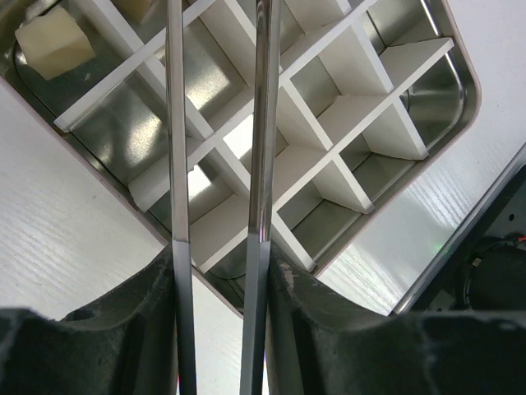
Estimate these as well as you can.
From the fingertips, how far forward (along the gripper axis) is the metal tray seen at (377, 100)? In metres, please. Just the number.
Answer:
0.076
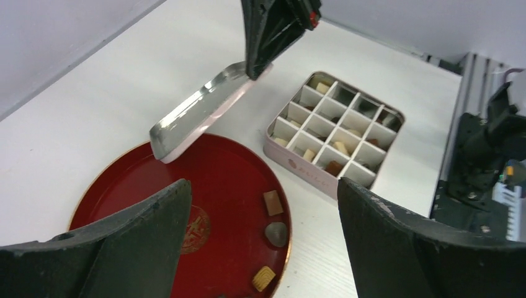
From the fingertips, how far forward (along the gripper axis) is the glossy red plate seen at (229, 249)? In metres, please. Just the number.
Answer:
0.050
